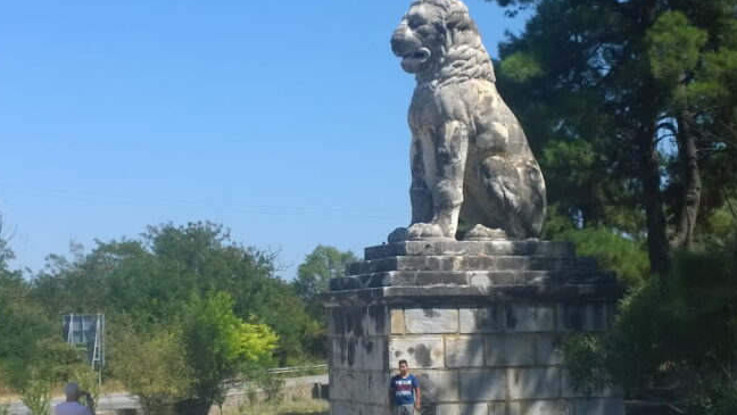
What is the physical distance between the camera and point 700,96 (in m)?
17.4

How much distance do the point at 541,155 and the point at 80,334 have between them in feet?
51.4

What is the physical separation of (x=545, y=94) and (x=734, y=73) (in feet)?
13.2

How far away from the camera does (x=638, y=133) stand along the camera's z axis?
20.3m

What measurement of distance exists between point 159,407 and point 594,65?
37.1 feet

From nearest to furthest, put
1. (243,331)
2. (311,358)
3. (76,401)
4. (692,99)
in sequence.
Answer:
(76,401) < (692,99) < (243,331) < (311,358)

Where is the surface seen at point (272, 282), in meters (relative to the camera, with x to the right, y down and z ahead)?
(-3.79, 2.96, 47.49)

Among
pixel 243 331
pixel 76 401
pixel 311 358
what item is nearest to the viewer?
pixel 76 401

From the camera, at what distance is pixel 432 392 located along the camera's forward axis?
1195 cm

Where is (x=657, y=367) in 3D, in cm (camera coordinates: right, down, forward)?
(305, 169, 1275)

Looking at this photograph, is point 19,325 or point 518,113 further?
point 19,325

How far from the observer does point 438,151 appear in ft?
41.6

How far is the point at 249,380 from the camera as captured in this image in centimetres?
3000

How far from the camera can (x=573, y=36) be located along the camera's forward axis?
20.1m

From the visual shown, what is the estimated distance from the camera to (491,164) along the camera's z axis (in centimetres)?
1294

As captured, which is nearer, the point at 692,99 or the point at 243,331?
the point at 692,99

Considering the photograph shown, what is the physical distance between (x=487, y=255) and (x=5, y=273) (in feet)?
113

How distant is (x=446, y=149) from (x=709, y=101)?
6527 millimetres

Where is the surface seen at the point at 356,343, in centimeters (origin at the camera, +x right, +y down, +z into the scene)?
(-13, 145, 1277)

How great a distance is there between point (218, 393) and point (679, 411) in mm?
14298

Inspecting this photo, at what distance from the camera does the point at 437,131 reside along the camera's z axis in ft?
41.7

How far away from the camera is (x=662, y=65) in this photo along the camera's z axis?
58.9 ft
